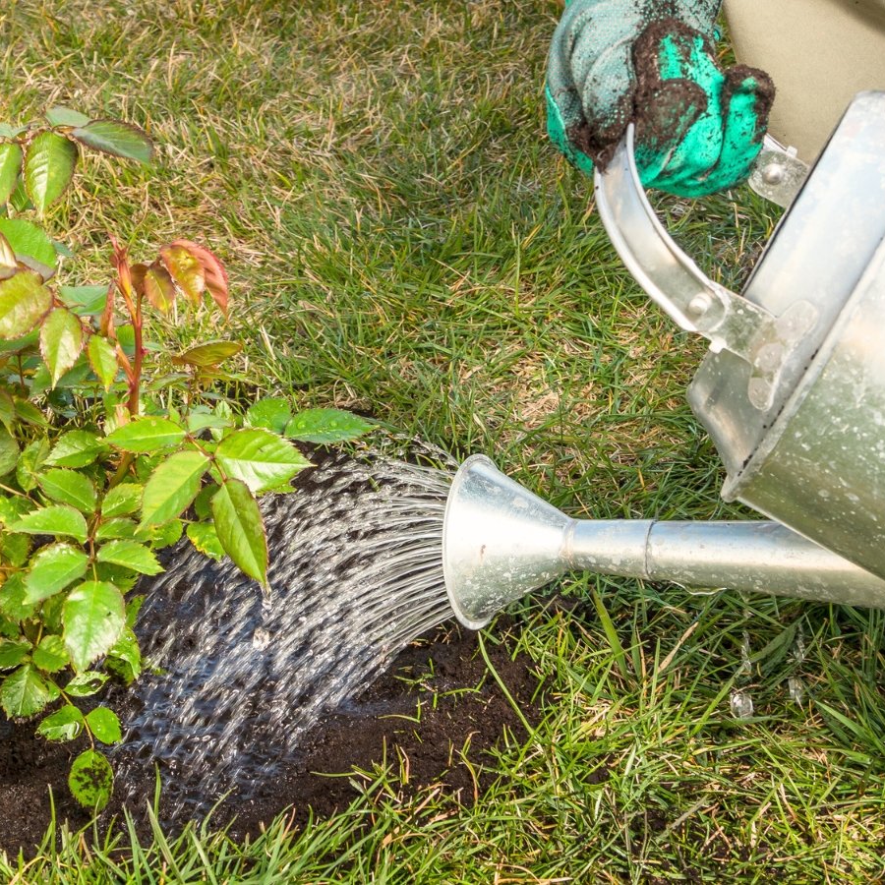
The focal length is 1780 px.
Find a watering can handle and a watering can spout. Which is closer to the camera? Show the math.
Watering can handle: pixel (688, 280), depth ≈ 82.2 cm
Watering can spout: pixel (644, 550), depth ≈ 103.8 cm
Comparison: 82.2 < 103.8
Closer: watering can handle
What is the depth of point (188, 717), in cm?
116.6
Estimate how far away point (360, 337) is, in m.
1.39
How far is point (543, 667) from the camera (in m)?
1.18
